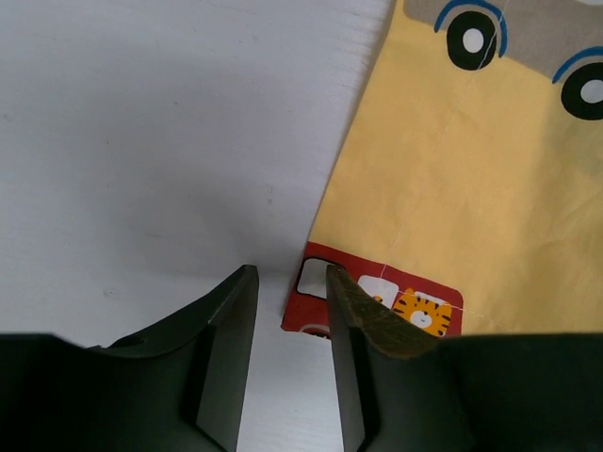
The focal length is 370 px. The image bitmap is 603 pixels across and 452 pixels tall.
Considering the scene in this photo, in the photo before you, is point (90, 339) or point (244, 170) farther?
point (90, 339)

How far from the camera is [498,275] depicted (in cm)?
14.6

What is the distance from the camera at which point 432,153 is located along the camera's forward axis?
5.17 inches

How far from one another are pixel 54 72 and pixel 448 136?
139mm

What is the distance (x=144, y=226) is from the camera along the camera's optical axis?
0.145 m

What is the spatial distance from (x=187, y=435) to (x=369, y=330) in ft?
0.139

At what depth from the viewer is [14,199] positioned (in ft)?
0.468

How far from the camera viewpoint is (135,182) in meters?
0.139

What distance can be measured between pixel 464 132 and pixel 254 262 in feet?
0.301

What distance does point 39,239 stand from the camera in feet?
0.485

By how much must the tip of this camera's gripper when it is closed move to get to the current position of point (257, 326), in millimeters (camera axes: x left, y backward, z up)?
(14, -9, -25)

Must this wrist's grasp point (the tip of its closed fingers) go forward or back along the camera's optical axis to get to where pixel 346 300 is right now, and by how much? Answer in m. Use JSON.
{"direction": "back", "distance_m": 0.049}

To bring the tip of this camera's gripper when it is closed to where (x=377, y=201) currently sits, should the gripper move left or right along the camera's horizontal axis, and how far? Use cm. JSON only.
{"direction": "right", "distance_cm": 3.3}

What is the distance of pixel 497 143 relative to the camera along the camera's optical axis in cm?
12.9

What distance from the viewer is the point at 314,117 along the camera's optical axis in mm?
129

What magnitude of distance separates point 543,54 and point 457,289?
0.290 feet

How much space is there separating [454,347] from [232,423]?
0.087 m

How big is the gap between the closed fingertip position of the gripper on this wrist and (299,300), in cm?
1.4

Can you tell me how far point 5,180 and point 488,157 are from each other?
0.181 m

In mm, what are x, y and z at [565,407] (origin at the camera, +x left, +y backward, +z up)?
(-21, -30, -14)

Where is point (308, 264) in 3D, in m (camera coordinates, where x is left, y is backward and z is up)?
(-0.002, -0.147, -0.013)

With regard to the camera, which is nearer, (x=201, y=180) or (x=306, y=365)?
(x=201, y=180)

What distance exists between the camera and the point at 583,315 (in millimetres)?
151

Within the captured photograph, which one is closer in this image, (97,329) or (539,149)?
(539,149)

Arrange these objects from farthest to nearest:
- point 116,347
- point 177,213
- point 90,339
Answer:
point 90,339
point 177,213
point 116,347

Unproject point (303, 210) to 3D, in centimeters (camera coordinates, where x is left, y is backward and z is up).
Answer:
(0.0, -14.0, 0.8)

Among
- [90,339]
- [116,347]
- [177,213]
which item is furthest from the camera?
[90,339]
